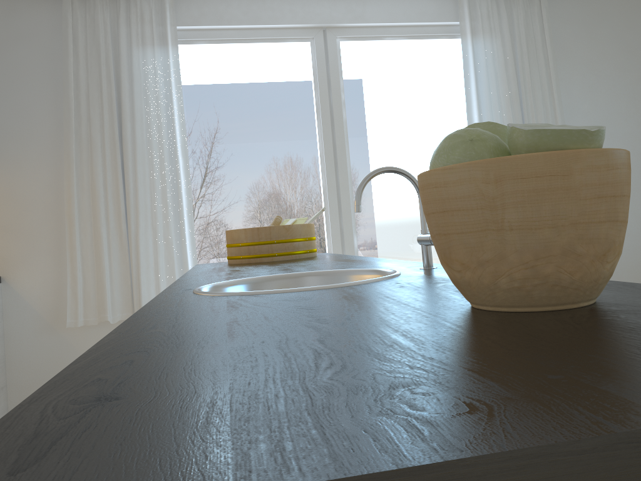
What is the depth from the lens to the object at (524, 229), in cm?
57.0
